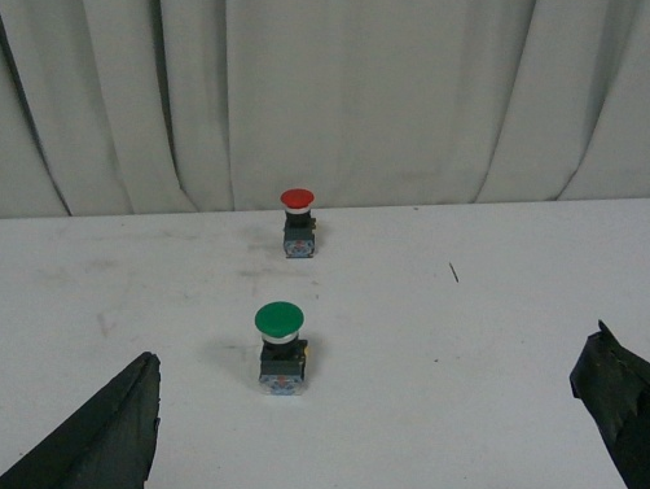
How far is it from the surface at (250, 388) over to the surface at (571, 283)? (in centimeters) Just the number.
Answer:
36.4
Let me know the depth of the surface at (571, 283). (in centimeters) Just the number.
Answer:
56.7
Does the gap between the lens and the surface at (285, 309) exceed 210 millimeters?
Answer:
yes
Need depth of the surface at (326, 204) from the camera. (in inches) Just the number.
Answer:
27.7
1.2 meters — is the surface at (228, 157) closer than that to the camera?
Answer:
yes
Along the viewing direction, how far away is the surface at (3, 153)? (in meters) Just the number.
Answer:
0.631
